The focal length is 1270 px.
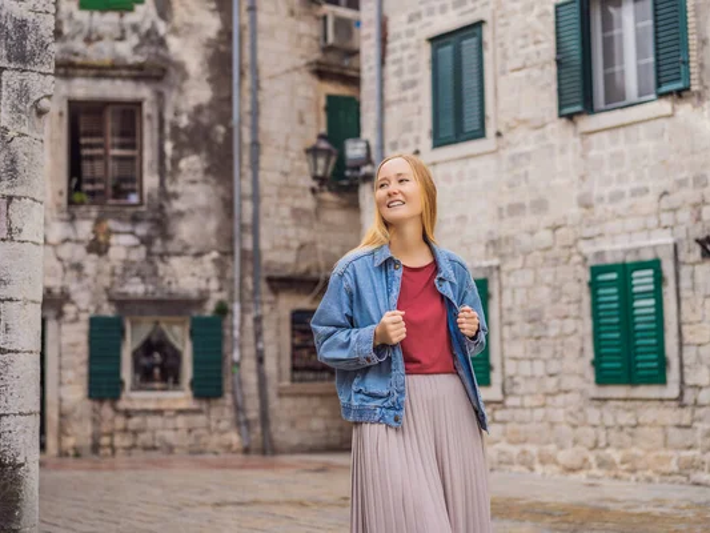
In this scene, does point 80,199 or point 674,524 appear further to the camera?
point 80,199

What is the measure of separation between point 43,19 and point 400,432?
3.73 metres

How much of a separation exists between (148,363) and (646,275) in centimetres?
882

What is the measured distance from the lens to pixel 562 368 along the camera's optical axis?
551 inches

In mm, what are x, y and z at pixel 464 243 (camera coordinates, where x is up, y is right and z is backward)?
(286, 1342, -15571)

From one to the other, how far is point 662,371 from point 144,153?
31.0ft

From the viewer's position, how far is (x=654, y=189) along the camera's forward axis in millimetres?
13111

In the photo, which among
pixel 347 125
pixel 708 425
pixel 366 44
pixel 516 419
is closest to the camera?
pixel 708 425

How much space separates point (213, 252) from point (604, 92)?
7.62 metres

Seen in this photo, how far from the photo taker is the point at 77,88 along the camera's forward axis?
749 inches

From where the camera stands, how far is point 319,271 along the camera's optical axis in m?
20.1

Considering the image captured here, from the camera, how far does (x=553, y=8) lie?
14259 mm

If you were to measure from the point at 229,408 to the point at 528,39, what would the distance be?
7682mm

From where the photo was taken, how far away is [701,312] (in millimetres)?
12455

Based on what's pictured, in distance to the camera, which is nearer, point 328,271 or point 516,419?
point 516,419

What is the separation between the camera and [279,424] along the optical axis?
19.6 m

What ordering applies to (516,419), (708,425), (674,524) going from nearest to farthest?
(674,524) → (708,425) → (516,419)

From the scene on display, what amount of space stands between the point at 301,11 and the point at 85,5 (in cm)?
346

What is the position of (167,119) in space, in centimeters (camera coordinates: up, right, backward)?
(225, -286, -1933)

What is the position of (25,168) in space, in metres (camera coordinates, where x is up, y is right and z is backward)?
(0.52, -1.74, -6.68)

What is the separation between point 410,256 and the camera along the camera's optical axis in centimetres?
439

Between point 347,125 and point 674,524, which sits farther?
point 347,125

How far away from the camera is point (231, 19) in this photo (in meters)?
19.8
